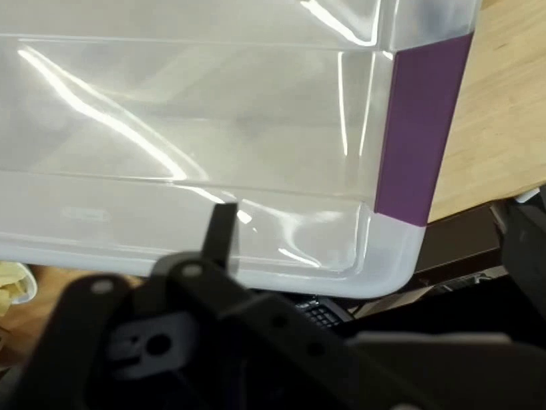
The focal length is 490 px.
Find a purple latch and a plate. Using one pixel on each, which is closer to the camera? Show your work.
Purple latch: pixel (424, 129), depth: about 23.2 cm
Plate: pixel (31, 284), depth: about 65.5 cm
Compare the depths: 23.2 < 65.5
Answer: purple latch
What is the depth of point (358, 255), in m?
0.302
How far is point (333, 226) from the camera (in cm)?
28.8
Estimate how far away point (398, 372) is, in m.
0.086
